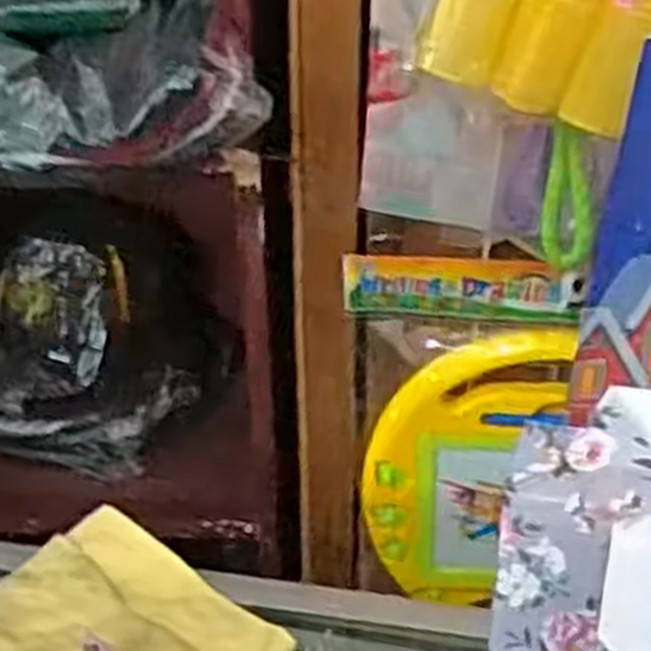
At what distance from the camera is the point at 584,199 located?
2.140ft

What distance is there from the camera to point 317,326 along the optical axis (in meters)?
0.787

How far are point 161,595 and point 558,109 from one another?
350 mm

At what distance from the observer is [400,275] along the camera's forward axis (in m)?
0.750

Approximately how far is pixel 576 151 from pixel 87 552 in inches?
14.65

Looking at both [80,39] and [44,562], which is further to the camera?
[80,39]

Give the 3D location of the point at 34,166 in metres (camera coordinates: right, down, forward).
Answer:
(-0.187, -0.098, 0.710)

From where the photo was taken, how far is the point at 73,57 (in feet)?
2.303

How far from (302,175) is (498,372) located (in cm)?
19.9

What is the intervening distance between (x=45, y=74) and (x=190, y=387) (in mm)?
386

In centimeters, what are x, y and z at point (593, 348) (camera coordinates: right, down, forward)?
(15.3, 1.4, 60.6)

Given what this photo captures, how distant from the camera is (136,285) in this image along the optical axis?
98.7cm

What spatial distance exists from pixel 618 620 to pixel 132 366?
61.7 cm

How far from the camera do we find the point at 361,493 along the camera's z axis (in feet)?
2.765

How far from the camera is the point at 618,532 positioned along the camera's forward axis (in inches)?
17.69

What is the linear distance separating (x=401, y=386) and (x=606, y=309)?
0.753 ft

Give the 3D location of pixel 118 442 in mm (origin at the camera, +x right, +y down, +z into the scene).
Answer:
(-187, 107, 953)

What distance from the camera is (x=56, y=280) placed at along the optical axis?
3.157 feet

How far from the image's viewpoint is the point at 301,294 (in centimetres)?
78.4
